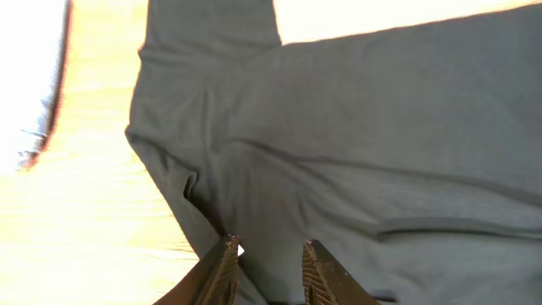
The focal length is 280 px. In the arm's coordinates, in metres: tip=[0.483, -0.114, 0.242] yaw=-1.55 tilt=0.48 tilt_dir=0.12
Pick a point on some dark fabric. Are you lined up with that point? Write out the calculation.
Dark fabric: at (354, 141)
Spot straight below the gripper: (281, 184)
Gap right in the picture ≈ 0.088 m
Gap up in the picture ≈ 0.054 m
Picture right, in the arm's axes = (cos(yaw), sin(yaw)) = (cos(-1.55), sin(-1.55)) = (0.021, -1.000)
Picture up, in the arm's axes = (-sin(yaw), cos(yaw)) = (1.000, 0.021)
Move = gap right × picture right + gap up × picture up = 0.088 × (0.021, -1.000) + 0.054 × (1.000, 0.021) = (0.056, -0.087) m
New position = tip + move = (0.483, -0.114) + (0.056, -0.087) = (0.539, -0.201) m
Length of the move = √(0.056² + (-0.087)²) = 0.103 m
Lined up (within 0.02 m)? 0.103 ≥ 0.02, so no
